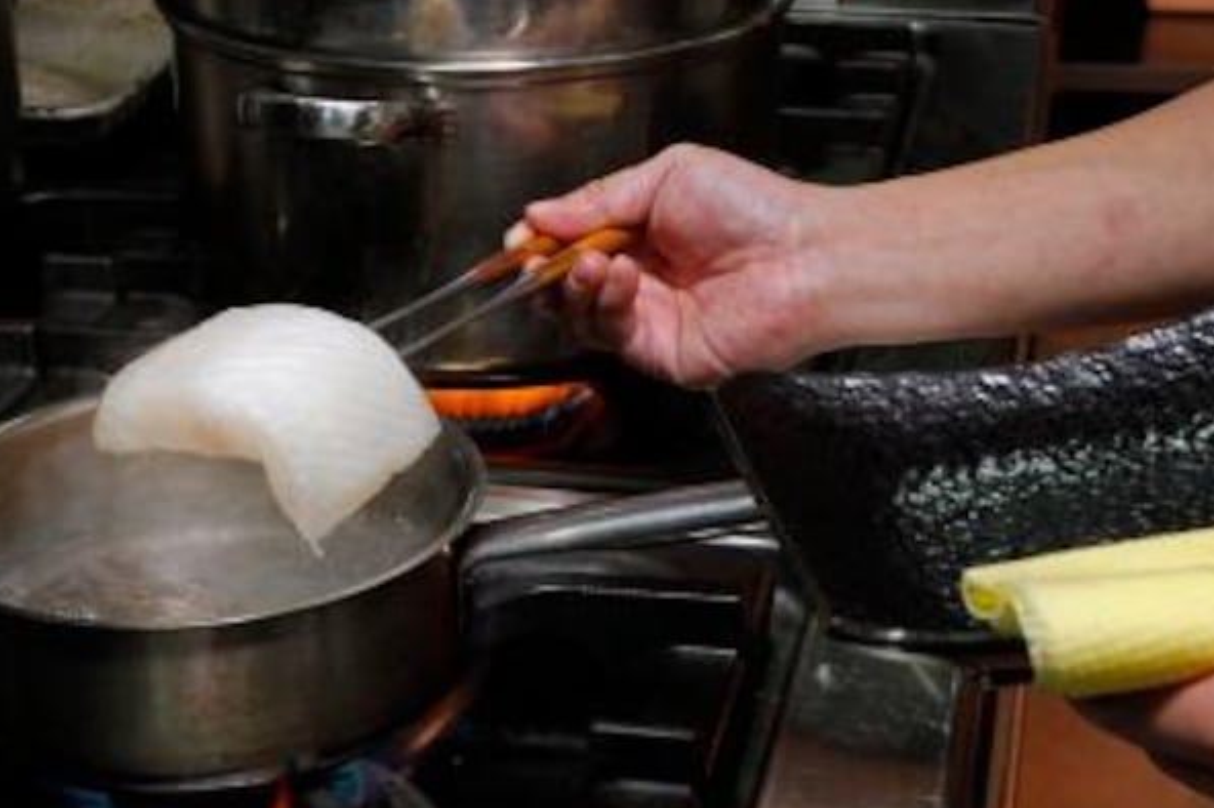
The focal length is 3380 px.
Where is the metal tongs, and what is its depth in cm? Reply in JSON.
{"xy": [497, 269], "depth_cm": 134.0}
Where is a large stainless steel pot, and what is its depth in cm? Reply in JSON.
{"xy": [433, 158], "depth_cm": 137.7}
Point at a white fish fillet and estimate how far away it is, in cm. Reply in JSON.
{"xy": [275, 407], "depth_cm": 117.9}
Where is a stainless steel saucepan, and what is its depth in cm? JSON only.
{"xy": [208, 597], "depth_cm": 122.9}
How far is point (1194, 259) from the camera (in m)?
1.38
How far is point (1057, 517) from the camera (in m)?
1.28
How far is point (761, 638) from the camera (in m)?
1.25
